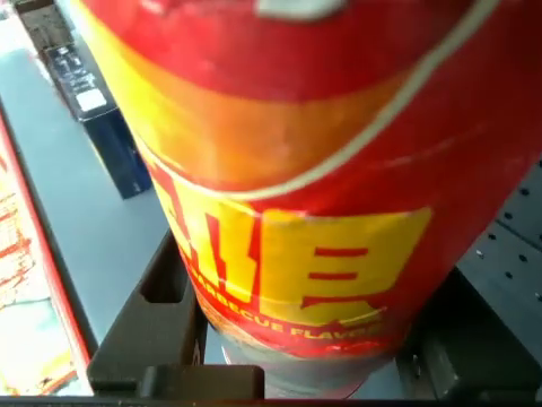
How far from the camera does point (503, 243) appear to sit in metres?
0.279

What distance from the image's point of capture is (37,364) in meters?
1.159

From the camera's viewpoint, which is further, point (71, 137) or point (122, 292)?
point (71, 137)

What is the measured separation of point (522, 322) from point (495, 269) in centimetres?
4.4

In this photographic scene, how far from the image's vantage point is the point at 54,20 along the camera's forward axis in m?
0.409

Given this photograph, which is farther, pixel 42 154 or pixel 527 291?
pixel 42 154

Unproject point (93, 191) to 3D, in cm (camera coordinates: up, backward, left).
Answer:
(1.4, -42.9, 20.5)

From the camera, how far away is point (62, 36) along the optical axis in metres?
0.419

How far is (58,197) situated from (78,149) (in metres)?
0.088

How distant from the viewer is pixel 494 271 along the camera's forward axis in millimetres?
302

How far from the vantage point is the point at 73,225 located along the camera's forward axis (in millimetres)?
395

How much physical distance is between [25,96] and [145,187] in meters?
0.363

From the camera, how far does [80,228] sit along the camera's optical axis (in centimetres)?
39.1

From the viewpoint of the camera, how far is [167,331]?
80 millimetres

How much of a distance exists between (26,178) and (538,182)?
0.516 m

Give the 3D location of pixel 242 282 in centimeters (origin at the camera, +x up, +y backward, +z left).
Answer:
(-1.3, -6.3, 0.5)

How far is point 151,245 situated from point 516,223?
311mm

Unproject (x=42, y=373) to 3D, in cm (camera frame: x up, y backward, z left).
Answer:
(-51.0, -110.8, 68.3)

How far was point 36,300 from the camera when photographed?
130.8 centimetres

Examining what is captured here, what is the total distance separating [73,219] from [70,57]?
18.1 centimetres

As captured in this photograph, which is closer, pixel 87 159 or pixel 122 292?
pixel 122 292
